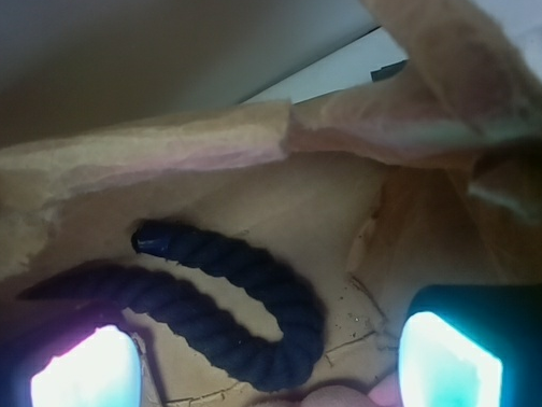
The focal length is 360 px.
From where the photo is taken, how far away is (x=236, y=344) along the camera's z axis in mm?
146

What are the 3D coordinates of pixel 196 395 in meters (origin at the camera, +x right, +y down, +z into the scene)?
(-0.034, 0.089, 0.161)

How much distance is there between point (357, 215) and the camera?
14.4 centimetres

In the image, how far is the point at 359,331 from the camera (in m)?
0.152

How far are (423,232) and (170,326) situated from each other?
0.109 metres

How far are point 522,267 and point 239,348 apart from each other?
11.5 cm

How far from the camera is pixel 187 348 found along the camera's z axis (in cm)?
15.9

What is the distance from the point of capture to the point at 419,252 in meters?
0.143

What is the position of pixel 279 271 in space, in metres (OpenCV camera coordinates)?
(0.003, 0.027, 0.141)

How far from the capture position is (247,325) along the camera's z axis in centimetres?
15.5

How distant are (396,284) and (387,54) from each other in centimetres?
9.2

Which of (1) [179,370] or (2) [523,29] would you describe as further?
(1) [179,370]

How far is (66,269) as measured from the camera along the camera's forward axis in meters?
0.150

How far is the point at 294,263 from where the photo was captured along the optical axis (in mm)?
150

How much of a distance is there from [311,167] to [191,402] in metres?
0.120

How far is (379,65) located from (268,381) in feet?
0.442

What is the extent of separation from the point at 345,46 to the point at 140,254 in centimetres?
12.1

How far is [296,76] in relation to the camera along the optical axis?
0.466 ft

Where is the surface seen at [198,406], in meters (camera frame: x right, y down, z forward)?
(-0.033, 0.094, 0.160)
